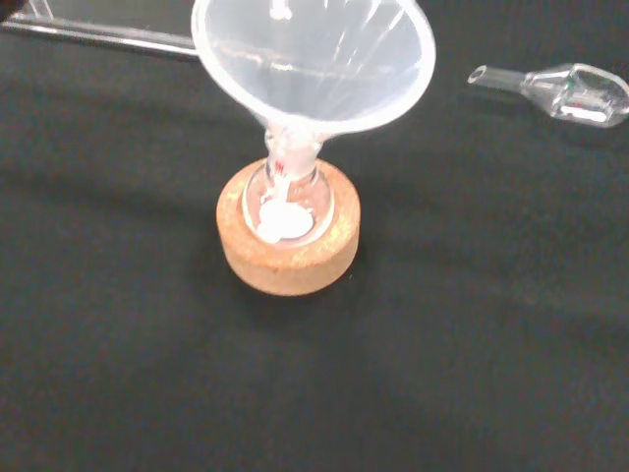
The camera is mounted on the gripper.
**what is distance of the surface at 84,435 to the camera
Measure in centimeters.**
~29.0 cm

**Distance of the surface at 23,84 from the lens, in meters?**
~0.423 m

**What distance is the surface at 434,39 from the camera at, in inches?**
~17.9 in

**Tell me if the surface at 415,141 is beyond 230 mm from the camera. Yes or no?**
Yes

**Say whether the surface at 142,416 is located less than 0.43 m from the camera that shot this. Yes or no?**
Yes

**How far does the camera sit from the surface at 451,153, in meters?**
~0.391 m

